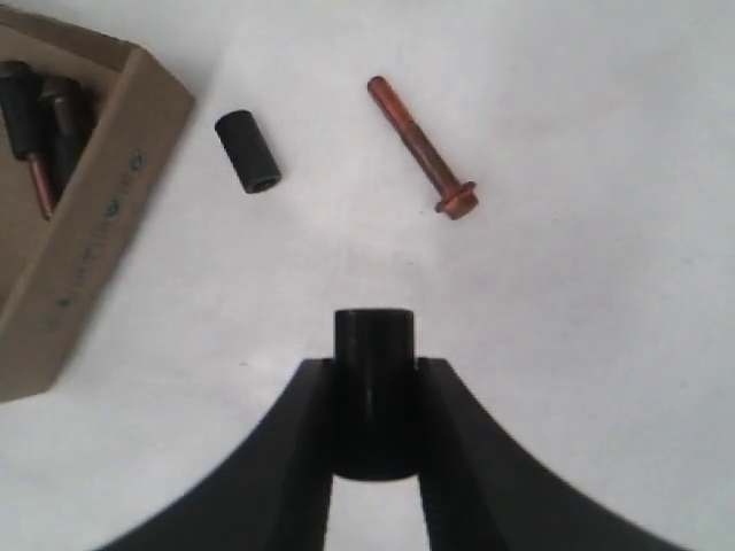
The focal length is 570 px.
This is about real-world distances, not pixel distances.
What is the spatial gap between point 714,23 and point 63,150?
1.018ft

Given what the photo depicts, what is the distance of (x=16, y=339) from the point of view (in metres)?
0.230

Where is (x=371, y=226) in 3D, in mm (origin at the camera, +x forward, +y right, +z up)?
(270, 1, 12)

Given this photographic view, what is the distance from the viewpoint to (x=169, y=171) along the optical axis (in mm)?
277

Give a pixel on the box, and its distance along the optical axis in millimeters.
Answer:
(93, 241), 249 millimeters

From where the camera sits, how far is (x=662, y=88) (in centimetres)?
26.9

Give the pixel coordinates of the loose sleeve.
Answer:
[248, 152]

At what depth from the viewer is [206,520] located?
0.064 m

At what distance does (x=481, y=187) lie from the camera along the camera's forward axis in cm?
27.0

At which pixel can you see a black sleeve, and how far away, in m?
(373,396), 0.107 m

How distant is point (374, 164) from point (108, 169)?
0.116 m

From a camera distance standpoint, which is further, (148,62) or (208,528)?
(148,62)

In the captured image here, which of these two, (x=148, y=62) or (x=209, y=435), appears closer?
(x=148, y=62)

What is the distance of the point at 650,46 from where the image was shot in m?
0.271

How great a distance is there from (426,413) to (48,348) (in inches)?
8.58

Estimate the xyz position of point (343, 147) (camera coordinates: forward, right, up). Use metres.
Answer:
(0.274, -0.012, 0.050)

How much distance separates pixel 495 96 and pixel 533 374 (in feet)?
0.434

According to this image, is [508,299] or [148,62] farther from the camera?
[508,299]

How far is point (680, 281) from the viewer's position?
0.861 ft

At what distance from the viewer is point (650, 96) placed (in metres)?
0.269
